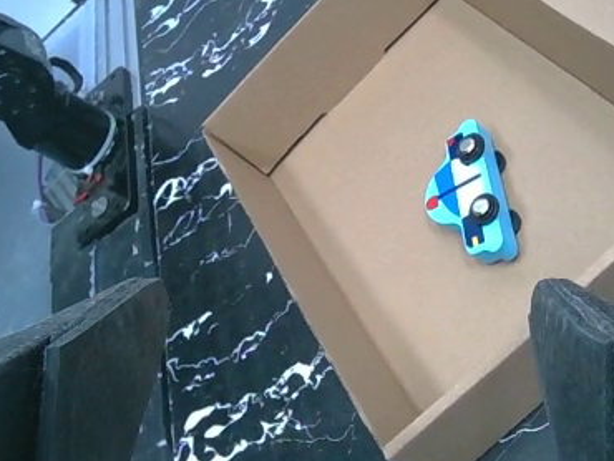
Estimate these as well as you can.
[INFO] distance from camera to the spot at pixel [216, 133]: 43.5 cm
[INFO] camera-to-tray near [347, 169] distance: 42.1 cm
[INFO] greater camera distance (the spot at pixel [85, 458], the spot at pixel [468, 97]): the spot at pixel [468, 97]
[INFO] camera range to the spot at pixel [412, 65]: 42.0 cm
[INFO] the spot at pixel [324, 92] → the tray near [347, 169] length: 6.1 cm
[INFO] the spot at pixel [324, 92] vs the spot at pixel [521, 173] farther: the spot at pixel [324, 92]
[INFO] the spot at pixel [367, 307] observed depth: 36.7 cm
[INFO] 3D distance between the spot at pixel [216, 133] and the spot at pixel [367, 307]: 15.7 cm
